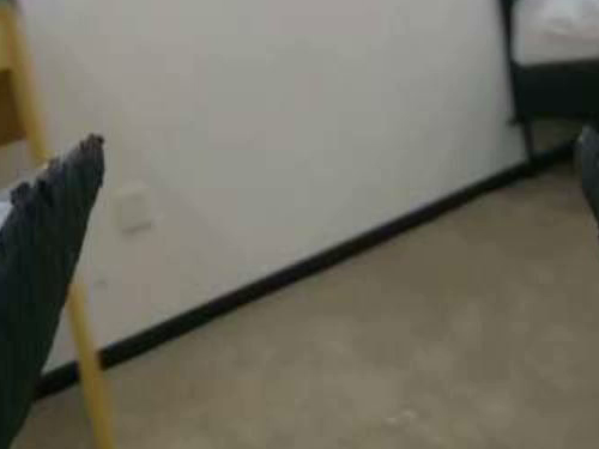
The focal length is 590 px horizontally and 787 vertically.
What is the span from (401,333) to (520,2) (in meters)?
1.164

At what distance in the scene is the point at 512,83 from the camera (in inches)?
86.73

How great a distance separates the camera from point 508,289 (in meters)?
1.544

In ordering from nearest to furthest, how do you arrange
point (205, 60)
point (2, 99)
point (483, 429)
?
1. point (483, 429)
2. point (2, 99)
3. point (205, 60)

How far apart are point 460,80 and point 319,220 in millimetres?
669

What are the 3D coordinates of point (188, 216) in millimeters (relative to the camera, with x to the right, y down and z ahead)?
(-350, -23, 1844)

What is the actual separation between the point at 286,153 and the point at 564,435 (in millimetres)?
1115

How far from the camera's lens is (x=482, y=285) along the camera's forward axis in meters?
1.611

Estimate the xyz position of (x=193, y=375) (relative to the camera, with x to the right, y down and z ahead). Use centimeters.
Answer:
(-29.0, 30.4, 162.0)

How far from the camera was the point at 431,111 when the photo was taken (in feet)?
6.893

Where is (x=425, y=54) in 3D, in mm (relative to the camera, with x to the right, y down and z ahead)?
(452, -461, 2074)

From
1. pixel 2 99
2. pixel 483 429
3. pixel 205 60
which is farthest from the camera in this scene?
pixel 205 60

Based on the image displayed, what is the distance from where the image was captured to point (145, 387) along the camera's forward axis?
64.66 inches

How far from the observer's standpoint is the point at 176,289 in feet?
6.064

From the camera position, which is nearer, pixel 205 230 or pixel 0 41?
pixel 0 41

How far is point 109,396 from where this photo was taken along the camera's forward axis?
5.379 feet

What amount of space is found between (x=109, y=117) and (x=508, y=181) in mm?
1456

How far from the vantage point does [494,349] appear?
132.8 cm

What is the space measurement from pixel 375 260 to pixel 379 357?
0.548m

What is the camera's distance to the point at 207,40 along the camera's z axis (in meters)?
1.816

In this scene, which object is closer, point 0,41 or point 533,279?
point 0,41

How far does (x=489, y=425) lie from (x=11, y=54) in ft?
3.631

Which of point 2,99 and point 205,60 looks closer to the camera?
point 2,99
